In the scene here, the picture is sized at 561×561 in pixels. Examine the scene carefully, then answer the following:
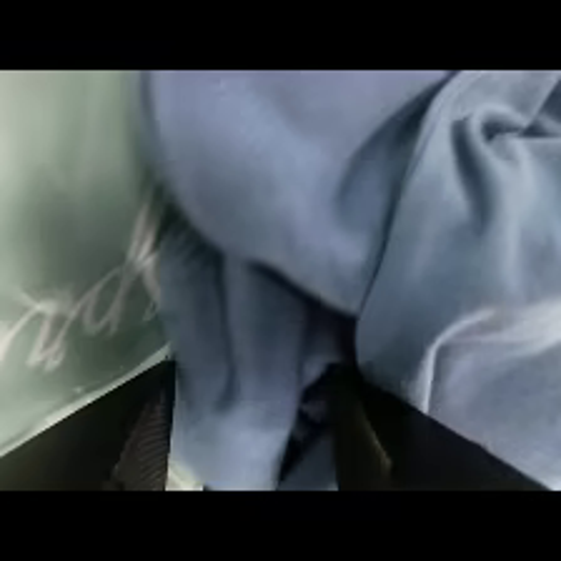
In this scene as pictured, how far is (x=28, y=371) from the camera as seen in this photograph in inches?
4.95

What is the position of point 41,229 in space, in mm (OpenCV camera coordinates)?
(-41, -11, 112)

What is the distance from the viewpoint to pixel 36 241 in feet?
0.37

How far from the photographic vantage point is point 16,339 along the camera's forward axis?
0.12 m

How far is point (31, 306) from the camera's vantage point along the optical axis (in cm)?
11.9

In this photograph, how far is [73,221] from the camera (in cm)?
11.5

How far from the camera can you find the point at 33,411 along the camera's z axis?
13.1cm

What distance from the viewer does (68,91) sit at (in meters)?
0.10

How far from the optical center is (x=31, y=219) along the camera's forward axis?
111mm

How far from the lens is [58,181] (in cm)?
11.0
